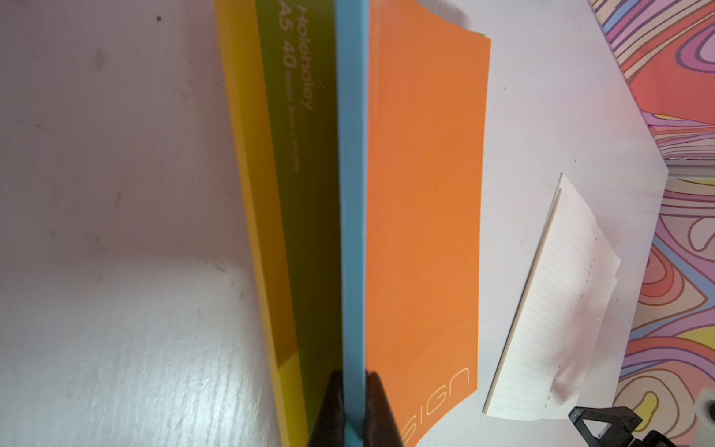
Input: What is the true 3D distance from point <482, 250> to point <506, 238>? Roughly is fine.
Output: roughly 4cm
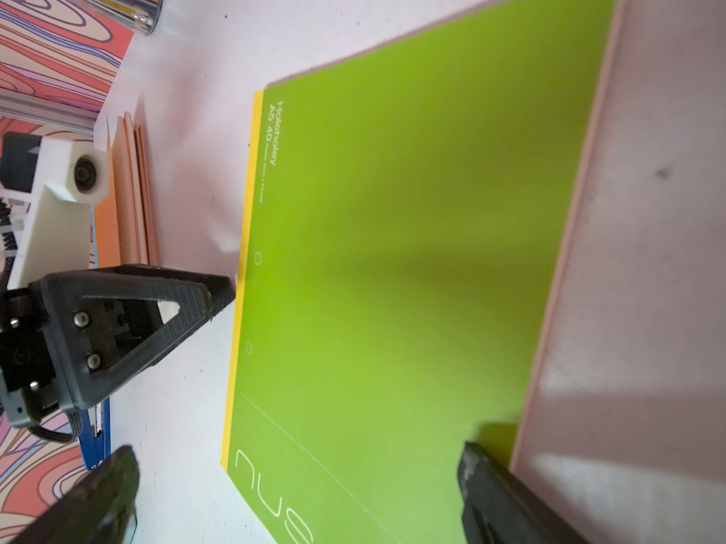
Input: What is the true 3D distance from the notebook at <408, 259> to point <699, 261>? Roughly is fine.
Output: roughly 7cm
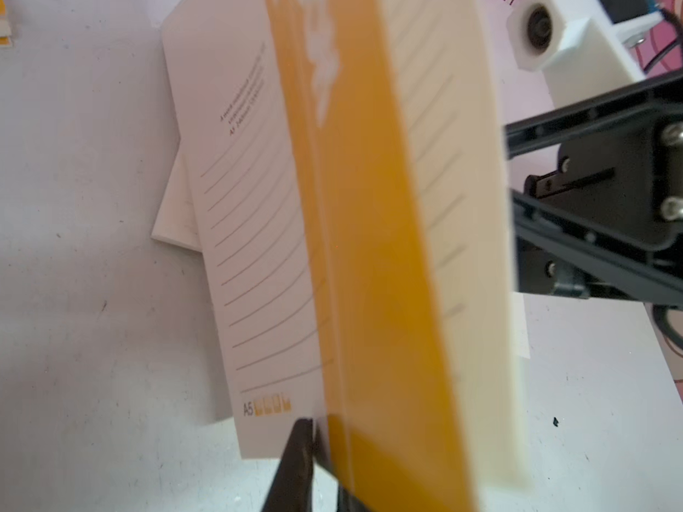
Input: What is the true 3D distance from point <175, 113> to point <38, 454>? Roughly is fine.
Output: roughly 15cm
